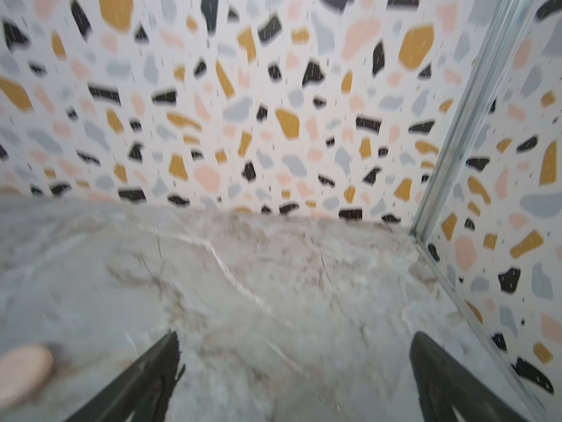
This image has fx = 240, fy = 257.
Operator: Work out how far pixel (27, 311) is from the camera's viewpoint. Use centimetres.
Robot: 31.8 centimetres
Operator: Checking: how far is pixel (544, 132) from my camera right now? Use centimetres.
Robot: 30.8 centimetres
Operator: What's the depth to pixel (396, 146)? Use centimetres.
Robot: 47.6 centimetres
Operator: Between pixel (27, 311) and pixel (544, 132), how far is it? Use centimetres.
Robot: 72.3 centimetres
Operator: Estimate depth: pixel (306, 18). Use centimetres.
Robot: 38.3 centimetres
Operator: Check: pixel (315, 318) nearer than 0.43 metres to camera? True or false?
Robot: true
